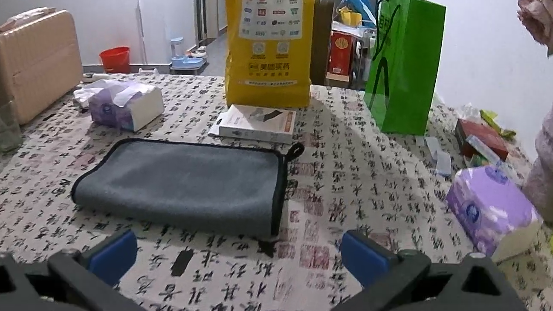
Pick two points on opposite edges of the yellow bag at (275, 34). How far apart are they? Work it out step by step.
True size ≈ 16.4 cm
Endpoints: (228, 33), (312, 35)
Apparent size = √((312 - 228)² + (35 - 33)²) = 84 px
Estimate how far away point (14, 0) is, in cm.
278.3
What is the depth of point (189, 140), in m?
0.568
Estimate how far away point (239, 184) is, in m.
0.434
